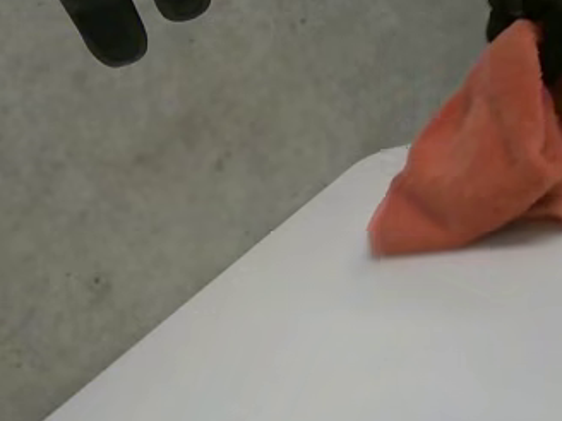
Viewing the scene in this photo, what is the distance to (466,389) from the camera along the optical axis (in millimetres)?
386

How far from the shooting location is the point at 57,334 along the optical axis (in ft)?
2.22

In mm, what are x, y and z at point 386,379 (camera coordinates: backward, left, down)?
(-437, -69, 111)

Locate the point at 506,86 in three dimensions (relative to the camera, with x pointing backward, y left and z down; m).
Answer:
(-0.510, -0.177, -0.098)

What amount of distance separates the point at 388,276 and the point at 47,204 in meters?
0.34

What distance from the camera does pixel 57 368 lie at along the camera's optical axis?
0.68 m

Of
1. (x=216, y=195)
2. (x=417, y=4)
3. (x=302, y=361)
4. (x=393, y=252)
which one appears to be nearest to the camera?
(x=302, y=361)

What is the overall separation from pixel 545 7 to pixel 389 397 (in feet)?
1.11

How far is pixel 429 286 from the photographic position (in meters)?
0.52

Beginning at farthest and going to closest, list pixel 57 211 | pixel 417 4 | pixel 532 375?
1. pixel 417 4
2. pixel 57 211
3. pixel 532 375

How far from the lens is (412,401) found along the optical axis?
401 mm

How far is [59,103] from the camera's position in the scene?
69.9 cm

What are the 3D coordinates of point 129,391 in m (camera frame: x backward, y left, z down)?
(-0.619, 0.131, 0.160)

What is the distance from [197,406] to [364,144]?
21.77 inches

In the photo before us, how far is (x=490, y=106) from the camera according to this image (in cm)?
51.8

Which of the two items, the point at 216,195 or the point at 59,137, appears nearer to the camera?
the point at 59,137

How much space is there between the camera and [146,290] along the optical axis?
29.16 inches

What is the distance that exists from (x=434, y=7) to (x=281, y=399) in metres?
0.86

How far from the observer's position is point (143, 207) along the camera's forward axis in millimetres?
748

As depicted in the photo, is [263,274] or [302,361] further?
[263,274]

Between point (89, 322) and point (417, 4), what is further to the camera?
point (417, 4)

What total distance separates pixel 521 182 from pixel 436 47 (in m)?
0.69

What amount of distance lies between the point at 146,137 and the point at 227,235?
14.7 cm
